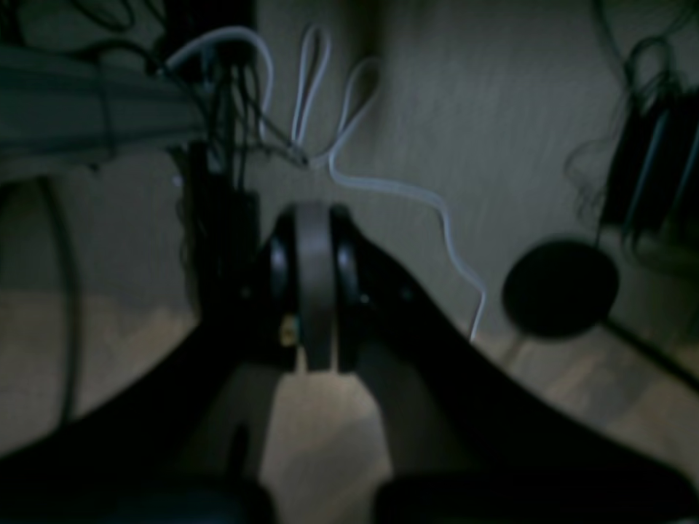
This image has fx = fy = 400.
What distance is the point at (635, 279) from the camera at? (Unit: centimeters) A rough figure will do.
42
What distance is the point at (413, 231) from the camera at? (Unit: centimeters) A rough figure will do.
38
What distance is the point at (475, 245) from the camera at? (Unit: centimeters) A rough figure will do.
39
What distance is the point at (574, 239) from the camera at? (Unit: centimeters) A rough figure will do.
40
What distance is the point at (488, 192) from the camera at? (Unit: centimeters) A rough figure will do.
37
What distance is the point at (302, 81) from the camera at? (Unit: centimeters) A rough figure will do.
33
